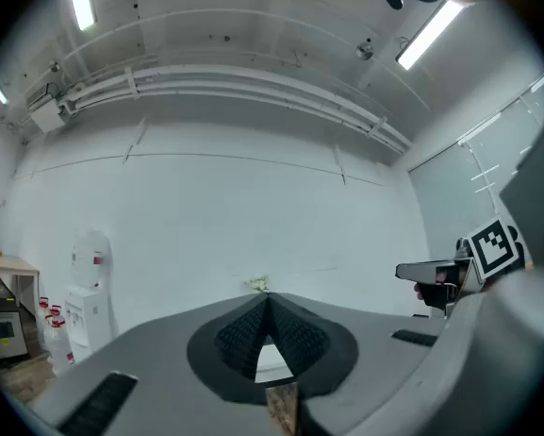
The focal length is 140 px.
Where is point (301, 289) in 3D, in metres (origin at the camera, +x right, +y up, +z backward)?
(0.250, -0.608, -1.126)

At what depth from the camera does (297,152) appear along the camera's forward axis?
1596mm

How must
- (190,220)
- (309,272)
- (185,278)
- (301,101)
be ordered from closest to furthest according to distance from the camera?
(185,278)
(190,220)
(309,272)
(301,101)

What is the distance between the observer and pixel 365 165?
1913 mm

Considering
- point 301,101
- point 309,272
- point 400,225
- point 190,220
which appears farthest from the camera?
point 400,225

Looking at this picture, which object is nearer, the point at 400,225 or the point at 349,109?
the point at 349,109

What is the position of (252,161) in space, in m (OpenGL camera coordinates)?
(-0.201, 0.574, -1.386)

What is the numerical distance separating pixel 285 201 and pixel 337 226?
0.61 m

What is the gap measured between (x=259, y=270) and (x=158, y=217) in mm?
947

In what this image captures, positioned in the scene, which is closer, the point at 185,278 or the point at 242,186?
the point at 185,278

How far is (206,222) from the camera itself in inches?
43.15

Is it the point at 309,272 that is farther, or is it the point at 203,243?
the point at 309,272

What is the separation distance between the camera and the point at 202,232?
41.84 inches

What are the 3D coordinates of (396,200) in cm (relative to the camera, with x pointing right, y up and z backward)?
(205.2, 28.9, -190.5)

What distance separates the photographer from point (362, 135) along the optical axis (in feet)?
7.36

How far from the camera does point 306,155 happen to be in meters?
1.62

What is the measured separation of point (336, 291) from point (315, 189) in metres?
1.05

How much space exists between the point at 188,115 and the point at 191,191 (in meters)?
1.12

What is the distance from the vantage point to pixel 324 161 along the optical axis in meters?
1.67

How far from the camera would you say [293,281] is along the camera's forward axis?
3.712 feet

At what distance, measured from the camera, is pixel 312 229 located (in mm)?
1322

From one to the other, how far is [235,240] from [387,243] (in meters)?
1.89

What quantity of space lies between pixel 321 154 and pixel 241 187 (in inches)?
45.70
